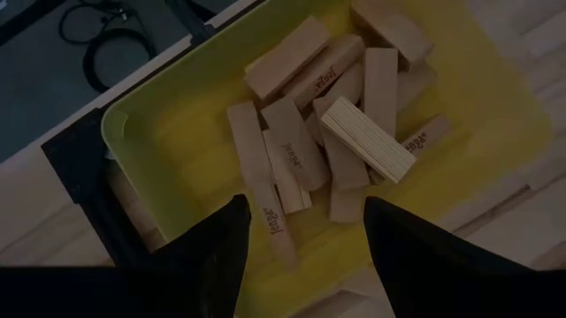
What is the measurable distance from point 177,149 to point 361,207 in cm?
17.0

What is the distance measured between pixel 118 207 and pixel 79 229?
47 millimetres

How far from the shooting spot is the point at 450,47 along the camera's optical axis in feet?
0.720

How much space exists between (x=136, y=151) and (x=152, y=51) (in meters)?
1.062

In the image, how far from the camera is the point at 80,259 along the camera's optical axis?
26.4 cm

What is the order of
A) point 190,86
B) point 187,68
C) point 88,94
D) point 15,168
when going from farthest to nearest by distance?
point 88,94
point 15,168
point 190,86
point 187,68

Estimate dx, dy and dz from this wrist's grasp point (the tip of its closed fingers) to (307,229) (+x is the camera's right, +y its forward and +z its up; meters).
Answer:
(0.009, 0.140, -0.040)

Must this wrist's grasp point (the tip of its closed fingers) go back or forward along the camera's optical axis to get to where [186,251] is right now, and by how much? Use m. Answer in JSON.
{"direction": "back", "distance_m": 0.045}

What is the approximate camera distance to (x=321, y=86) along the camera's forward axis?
9.12 inches

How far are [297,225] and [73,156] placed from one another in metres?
0.199

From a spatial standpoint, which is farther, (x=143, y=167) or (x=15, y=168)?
(x=15, y=168)

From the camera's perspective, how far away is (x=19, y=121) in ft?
3.724

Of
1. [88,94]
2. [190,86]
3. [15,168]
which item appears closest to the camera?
[190,86]

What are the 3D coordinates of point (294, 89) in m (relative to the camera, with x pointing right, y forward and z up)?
(0.007, 0.233, 0.059)

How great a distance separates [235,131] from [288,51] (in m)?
0.078

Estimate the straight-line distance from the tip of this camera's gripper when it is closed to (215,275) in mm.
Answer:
51

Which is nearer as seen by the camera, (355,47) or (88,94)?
(355,47)

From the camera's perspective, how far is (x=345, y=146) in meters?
0.220

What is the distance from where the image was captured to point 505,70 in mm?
187

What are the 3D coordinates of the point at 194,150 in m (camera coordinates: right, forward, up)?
(-0.082, 0.260, 0.010)

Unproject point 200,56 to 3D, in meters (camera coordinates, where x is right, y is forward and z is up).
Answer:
(-0.061, 0.205, 0.076)

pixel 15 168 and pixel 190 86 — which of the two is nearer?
pixel 190 86

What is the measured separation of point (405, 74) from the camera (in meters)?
0.234

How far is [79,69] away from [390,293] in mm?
1405

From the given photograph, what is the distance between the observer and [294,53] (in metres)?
0.231

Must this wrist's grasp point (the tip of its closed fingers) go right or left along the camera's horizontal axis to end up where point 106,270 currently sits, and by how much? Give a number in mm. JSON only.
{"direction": "left", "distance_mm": 33}

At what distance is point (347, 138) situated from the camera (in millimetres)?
207
